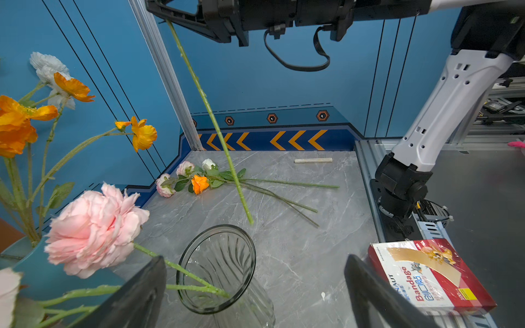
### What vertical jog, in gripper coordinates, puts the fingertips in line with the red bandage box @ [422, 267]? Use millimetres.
Move the gripper 218 millimetres down.

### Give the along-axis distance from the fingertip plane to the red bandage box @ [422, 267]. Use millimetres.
It's 148 millimetres.

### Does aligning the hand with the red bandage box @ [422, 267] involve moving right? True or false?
True.

